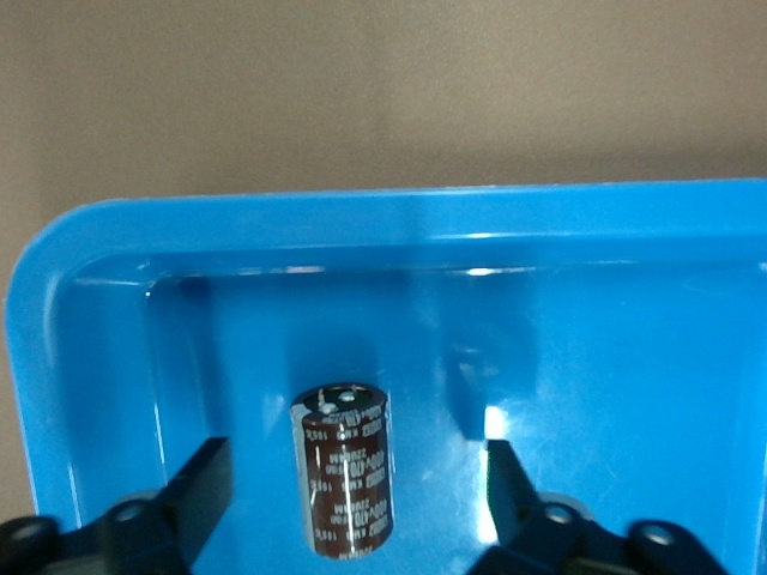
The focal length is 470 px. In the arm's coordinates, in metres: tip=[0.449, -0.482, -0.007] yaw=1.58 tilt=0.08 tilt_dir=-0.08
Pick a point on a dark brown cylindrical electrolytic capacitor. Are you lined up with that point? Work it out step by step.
Dark brown cylindrical electrolytic capacitor: at (339, 418)
Going straight down, the gripper lands at: (358, 468)
Gap right in the picture: about -0.003 m
Gap up in the picture: about 0.030 m
Picture right, in the arm's axes = (cos(yaw), sin(yaw)) = (cos(1.58), sin(1.58)) = (-0.009, 1.000)
Picture up, in the arm's axes = (-sin(yaw), cos(yaw)) = (-1.000, -0.009)
Move = gap right * picture right + gap up * picture up = -0.003 * (-0.009, 1.000) + 0.030 * (-1.000, -0.009) = (-0.030, -0.003) m
New position = tip + move = (0.449, -0.482) + (-0.030, -0.003) = (0.419, -0.485) m
Distance to move = sqrt((-0.030)^2 + (-0.003)^2) = 0.030 m
Lined up (within 0.02 m)? 0.030 >= 0.02, so no
